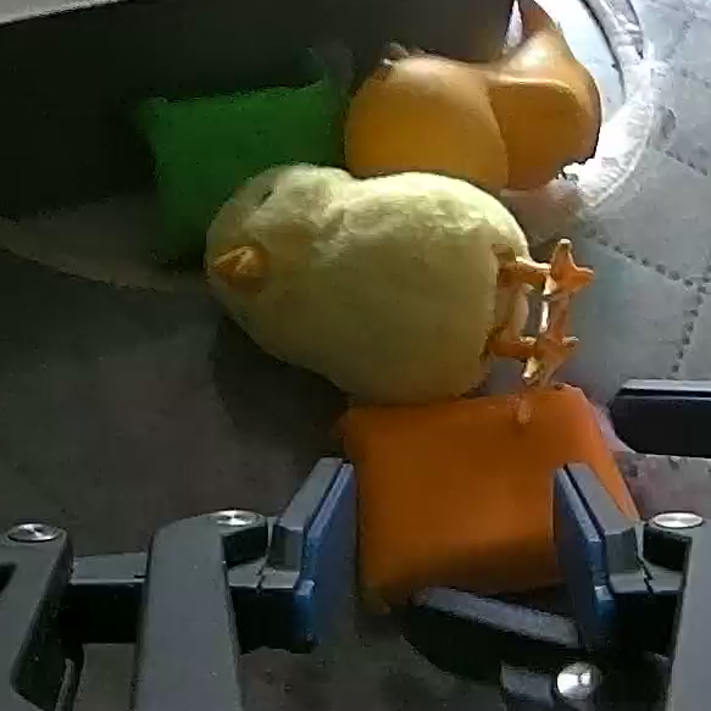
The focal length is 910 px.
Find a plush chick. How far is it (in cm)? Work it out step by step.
Pixel: (371, 295)
Endpoints: (356, 400), (373, 178)
Apparent size = sqrt((373 - 356)^2 + (400 - 178)^2) = 223 px
Physical size: about 4.9 cm
Depth = focal length * physical size / apparent size = 910 * 4.9 / 223 = 20.0 cm
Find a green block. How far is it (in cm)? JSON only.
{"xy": [237, 149], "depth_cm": 23.4}
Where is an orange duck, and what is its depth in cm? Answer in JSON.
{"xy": [481, 118], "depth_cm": 23.7}
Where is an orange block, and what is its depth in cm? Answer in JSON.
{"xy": [468, 496], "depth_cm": 18.5}
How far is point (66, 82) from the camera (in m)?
0.217
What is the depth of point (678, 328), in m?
0.261
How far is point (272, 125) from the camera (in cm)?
23.8
